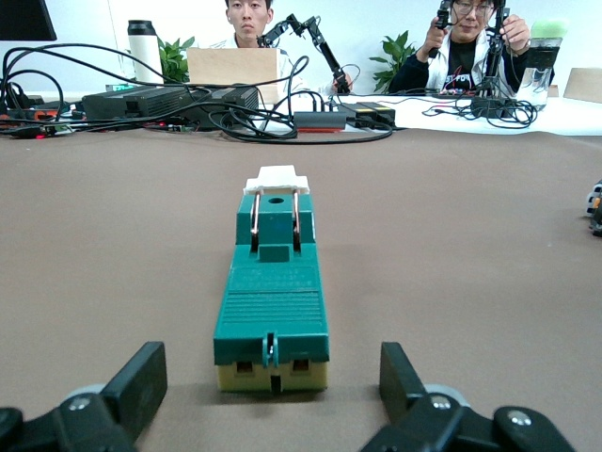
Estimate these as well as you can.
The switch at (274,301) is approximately 0.04 m in width.
